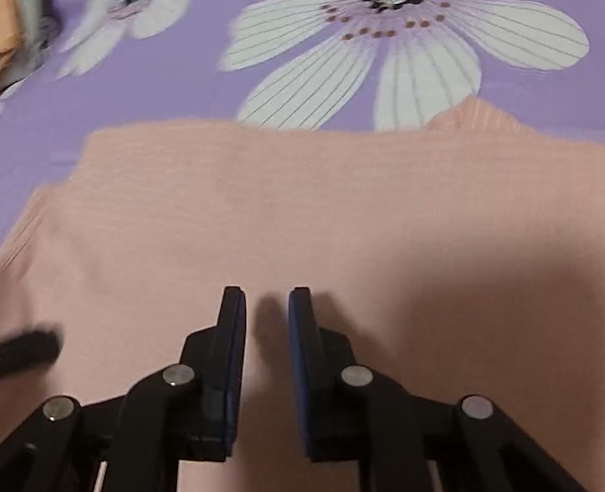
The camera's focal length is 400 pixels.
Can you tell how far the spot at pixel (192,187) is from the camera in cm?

17.9 centimeters or so.

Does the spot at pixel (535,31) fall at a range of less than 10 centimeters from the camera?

No

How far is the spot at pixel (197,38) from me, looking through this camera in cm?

It's 25.4 centimeters away.

